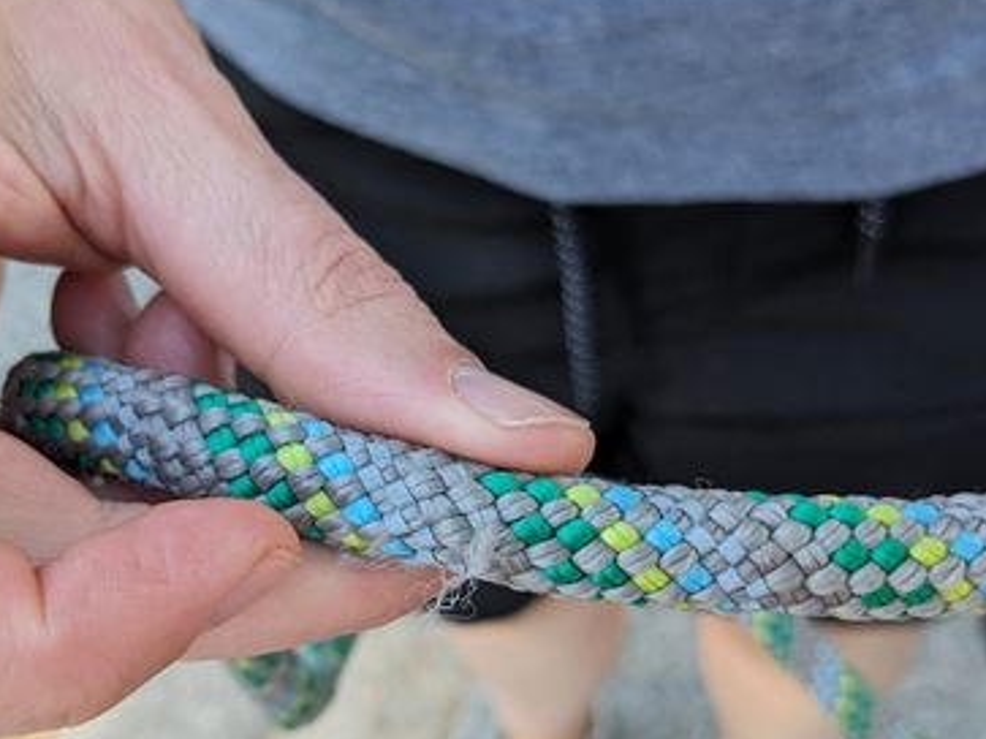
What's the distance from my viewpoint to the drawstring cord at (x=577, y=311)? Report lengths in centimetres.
Roughly 102.1 centimetres.
